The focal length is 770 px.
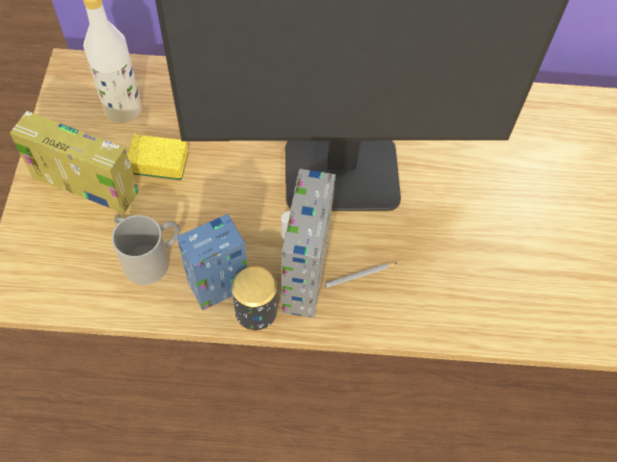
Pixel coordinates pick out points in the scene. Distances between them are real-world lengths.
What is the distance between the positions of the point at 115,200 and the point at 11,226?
0.661 feet

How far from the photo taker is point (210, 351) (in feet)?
6.564

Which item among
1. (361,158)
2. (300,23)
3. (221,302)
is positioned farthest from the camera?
(361,158)

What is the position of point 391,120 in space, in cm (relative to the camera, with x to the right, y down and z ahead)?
(14.6, -19.4, 134.7)

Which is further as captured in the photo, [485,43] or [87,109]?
[87,109]

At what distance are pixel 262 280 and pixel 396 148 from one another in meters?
0.447

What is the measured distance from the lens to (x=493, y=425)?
1.928 m

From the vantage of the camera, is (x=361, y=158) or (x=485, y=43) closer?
(x=485, y=43)

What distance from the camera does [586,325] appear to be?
53.44 inches

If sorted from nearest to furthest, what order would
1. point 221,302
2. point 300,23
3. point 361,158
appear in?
point 300,23 → point 221,302 → point 361,158

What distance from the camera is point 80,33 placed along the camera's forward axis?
1.717 metres

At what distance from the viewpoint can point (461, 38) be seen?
117.5 centimetres

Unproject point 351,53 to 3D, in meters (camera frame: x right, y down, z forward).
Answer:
(0.067, -0.277, 1.196)

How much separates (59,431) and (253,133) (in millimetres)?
989

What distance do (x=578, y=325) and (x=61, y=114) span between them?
1.075 metres

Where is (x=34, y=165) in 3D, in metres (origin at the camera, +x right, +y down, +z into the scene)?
(-0.506, -0.122, 1.418)

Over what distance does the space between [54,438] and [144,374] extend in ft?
0.850

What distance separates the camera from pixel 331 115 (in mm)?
1328

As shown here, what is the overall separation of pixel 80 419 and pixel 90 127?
77.8cm

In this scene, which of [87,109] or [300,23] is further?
[87,109]

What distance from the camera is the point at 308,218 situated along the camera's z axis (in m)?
1.181

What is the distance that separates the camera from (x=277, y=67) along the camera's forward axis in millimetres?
1220

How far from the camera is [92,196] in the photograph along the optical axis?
4.702 ft
